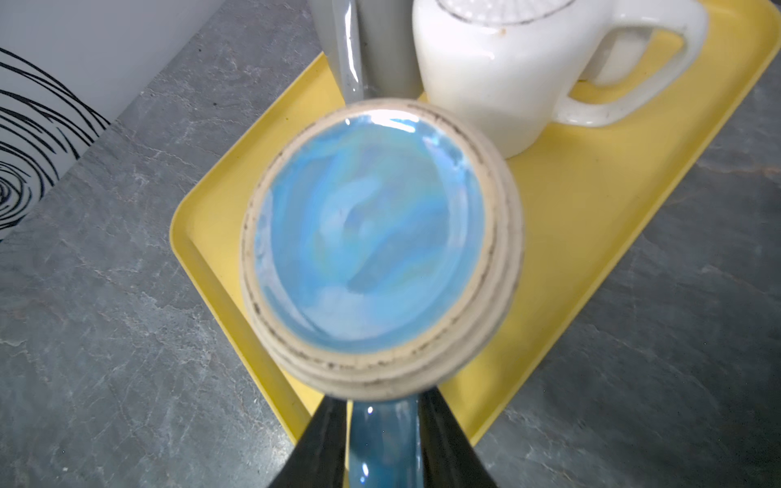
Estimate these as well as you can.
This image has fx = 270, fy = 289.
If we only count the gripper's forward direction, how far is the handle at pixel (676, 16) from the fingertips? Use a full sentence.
In the pointing direction, the distance still to close between the jaws and the handle at pixel (676, 16) is 75 mm.
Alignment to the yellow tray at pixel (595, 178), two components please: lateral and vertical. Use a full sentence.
In the plane at right angles to the fingers, the tool must move to align with the yellow tray at pixel (595, 178) by 137 mm right and 44 mm up.
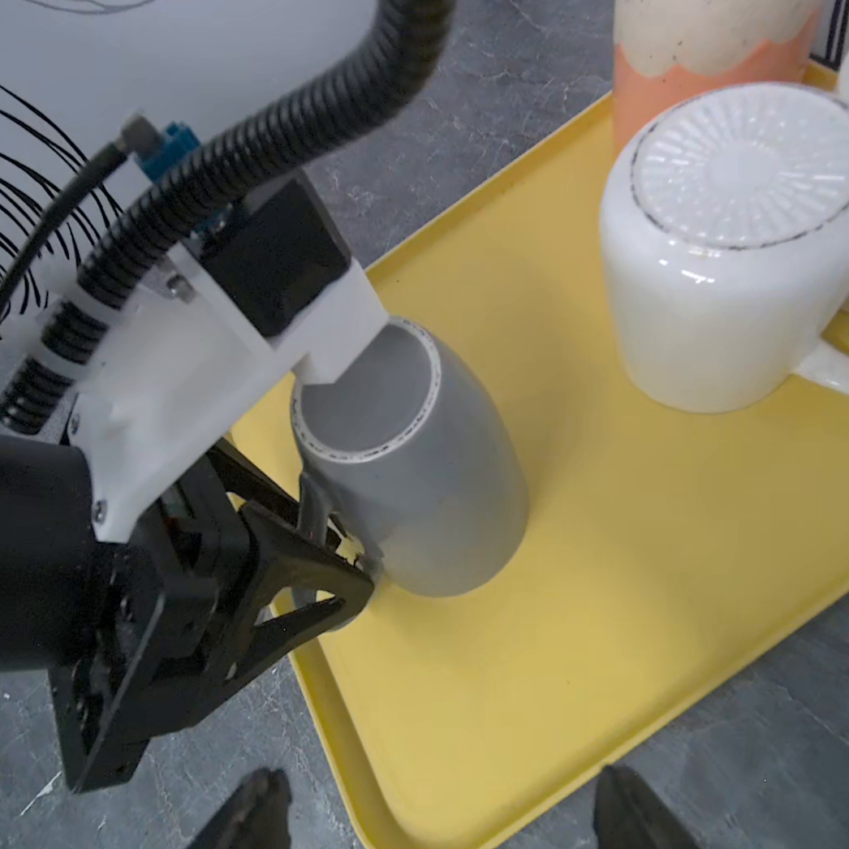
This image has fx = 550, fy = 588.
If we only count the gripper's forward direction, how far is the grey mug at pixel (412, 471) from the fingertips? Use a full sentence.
In the pointing direction, the distance still to close between the jaws and the grey mug at pixel (412, 471) is 104 mm.
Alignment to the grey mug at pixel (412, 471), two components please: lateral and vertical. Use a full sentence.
In the plane at right angles to the fingers, the tool must move to align with the grey mug at pixel (412, 471) by 7 mm left and 8 mm up.
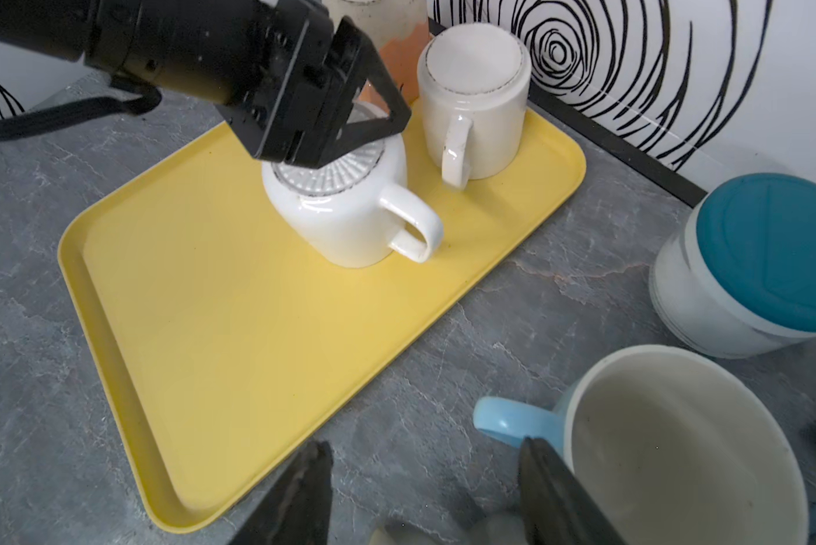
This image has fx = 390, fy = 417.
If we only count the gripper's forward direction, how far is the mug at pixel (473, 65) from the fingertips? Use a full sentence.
In the pointing direction, the distance still to close between the jaws and the mug at pixel (473, 65) is 235 mm.
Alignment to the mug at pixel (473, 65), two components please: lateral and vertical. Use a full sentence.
In the plane at right angles to the fingers, the tool must move to align with the mug at pixel (473, 65) by 39 mm right and 63 mm up.
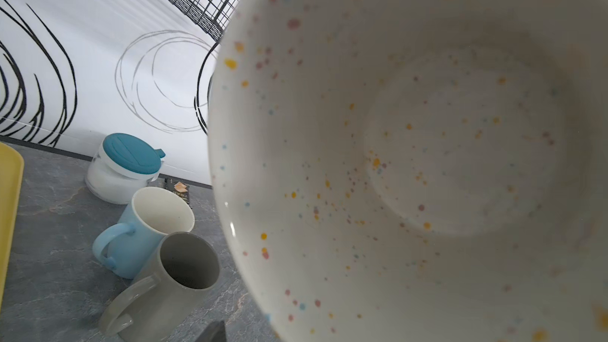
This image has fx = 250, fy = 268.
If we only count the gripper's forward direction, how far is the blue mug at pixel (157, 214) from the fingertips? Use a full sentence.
In the pointing direction, the distance still to close between the jaws and the blue mug at pixel (157, 214) is 244 mm.
